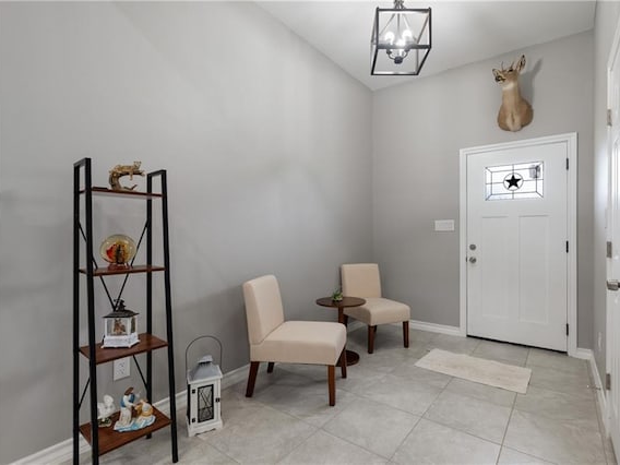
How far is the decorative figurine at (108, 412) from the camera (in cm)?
170.6
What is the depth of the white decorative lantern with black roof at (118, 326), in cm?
166.6
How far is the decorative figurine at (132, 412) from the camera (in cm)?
170.2
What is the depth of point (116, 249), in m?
1.67
